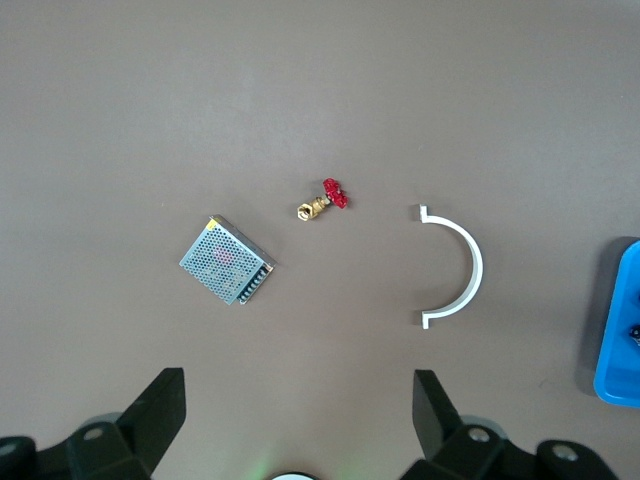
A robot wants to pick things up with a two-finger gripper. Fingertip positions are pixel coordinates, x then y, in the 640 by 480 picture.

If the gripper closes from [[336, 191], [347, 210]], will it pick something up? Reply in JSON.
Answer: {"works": false, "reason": "finger_hits_object"}

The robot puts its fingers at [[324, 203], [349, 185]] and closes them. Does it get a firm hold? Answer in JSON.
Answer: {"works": true}

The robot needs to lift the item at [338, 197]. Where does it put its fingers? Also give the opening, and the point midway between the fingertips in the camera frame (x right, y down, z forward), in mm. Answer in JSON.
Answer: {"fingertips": [[325, 200], [346, 185]], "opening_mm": 40, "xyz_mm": [20, -80, 607]}

